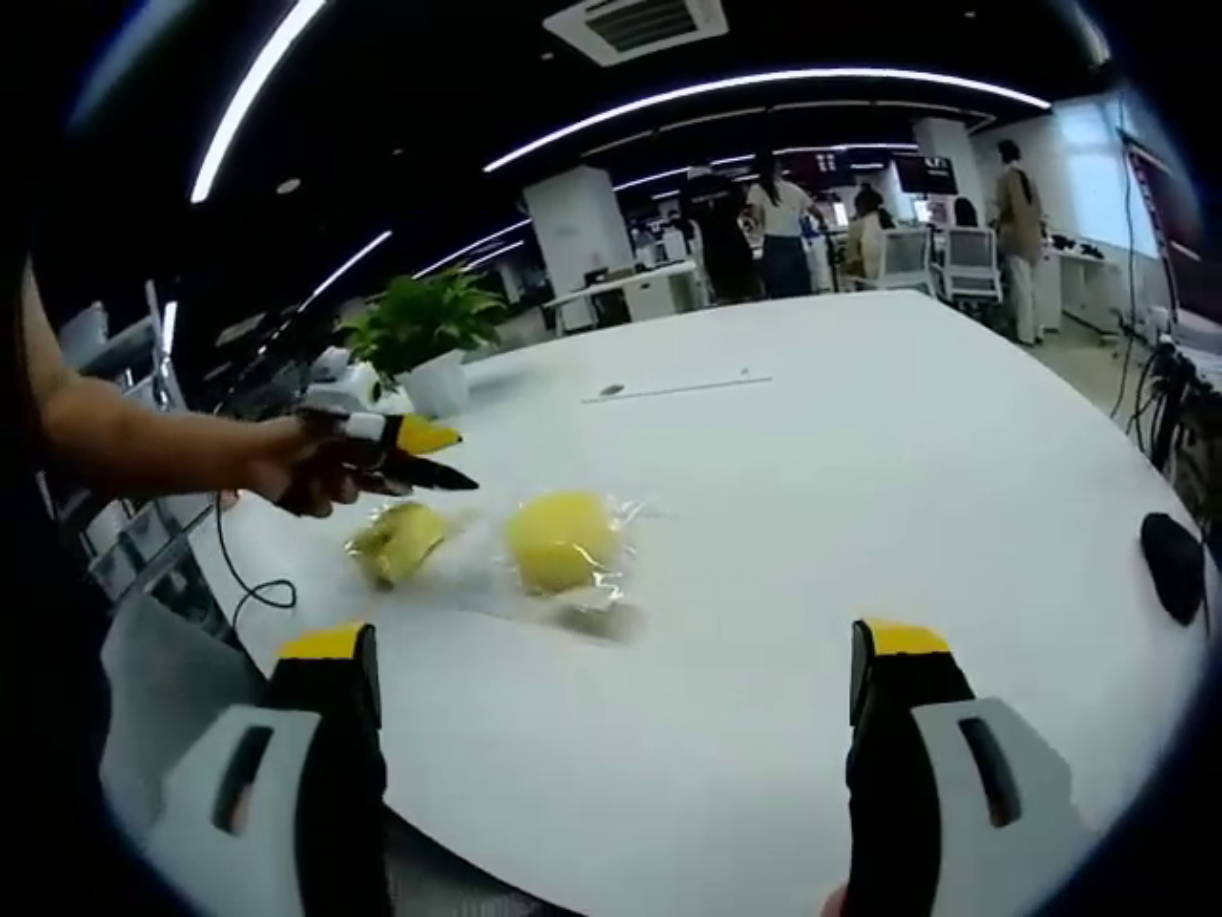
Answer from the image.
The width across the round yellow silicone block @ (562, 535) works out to 8cm.
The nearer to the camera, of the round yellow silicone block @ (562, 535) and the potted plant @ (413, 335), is the round yellow silicone block.
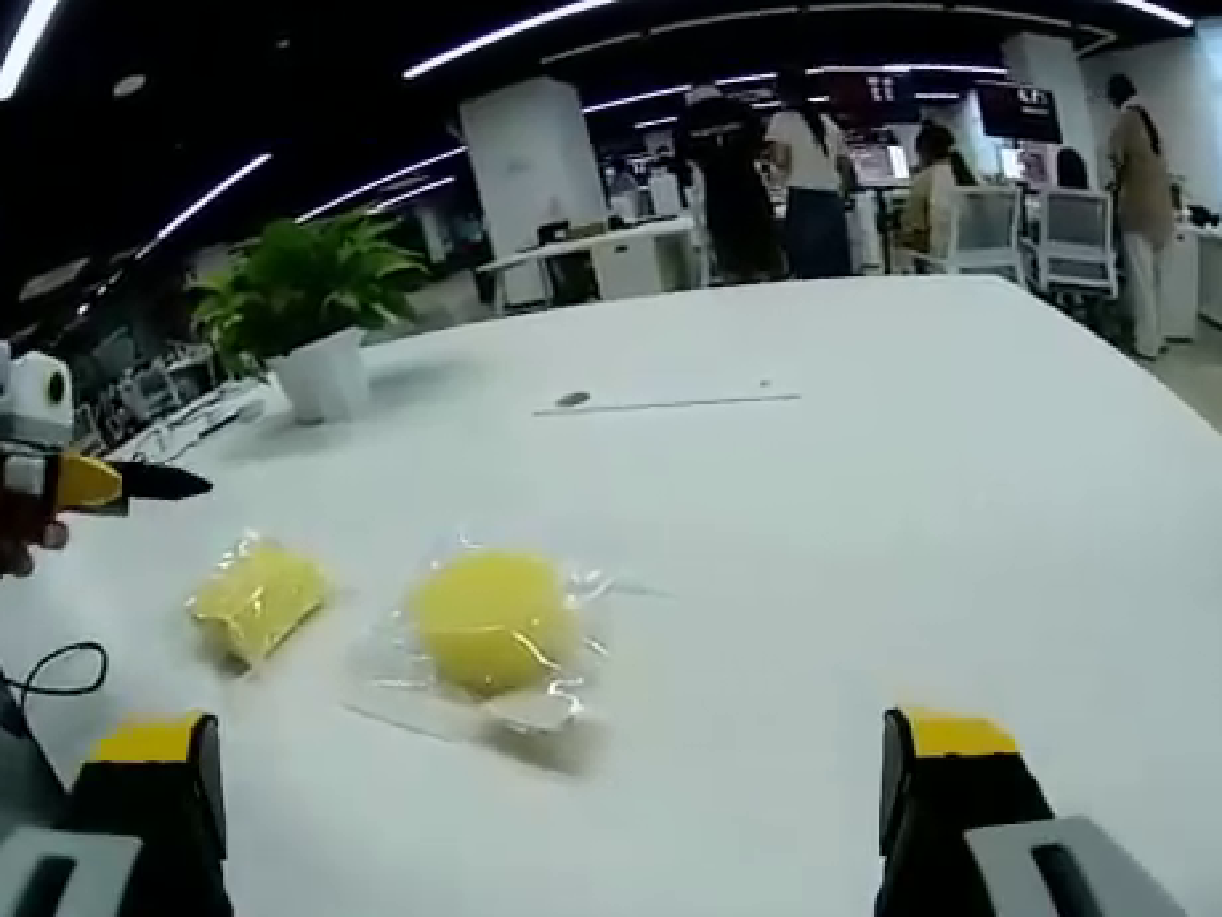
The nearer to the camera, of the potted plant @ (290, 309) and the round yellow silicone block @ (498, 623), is the round yellow silicone block.
